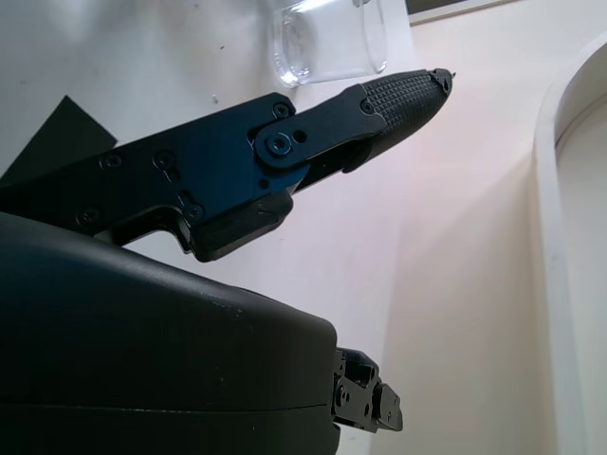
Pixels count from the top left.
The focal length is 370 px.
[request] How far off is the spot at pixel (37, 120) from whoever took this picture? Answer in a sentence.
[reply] I'd say 6.2 inches.
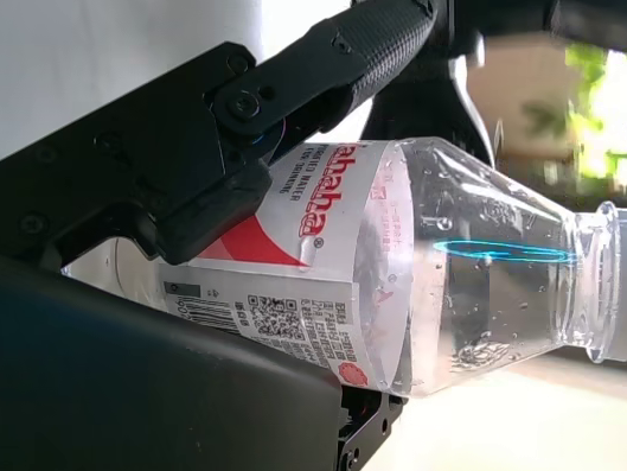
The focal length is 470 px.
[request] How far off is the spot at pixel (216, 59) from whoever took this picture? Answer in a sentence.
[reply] I'd say 3.3 inches.
